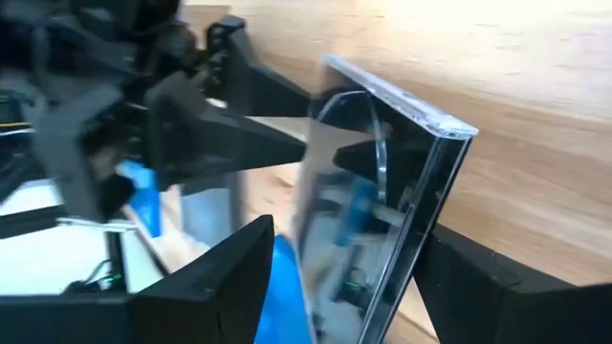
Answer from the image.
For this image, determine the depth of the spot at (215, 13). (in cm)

27.8 centimeters

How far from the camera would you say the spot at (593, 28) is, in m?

0.113 meters

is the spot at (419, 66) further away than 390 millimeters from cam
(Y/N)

N

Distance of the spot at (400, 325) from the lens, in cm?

19.8 centimeters

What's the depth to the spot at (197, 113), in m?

0.147 meters

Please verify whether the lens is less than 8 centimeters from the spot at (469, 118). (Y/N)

N

